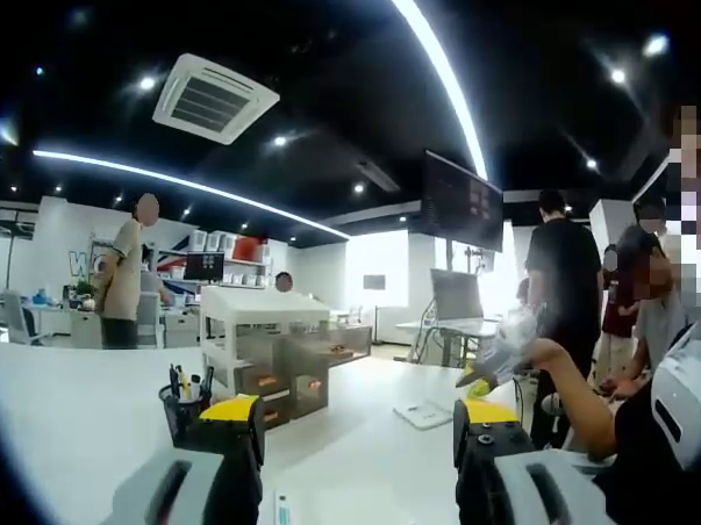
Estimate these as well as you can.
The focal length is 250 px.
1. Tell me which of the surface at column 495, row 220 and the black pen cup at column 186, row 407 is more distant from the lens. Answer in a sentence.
The surface at column 495, row 220 is the more distant one.
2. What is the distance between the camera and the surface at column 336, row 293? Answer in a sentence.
It's 5.61 metres away.
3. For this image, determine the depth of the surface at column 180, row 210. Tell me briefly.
Estimated at 4.04 metres.
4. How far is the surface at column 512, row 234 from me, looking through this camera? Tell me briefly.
Around 4.01 metres.
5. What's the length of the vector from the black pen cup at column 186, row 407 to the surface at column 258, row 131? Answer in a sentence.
That's roughly 3.05 metres.
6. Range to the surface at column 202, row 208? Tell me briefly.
Roughly 4.27 metres.
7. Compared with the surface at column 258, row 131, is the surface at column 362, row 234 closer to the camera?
No
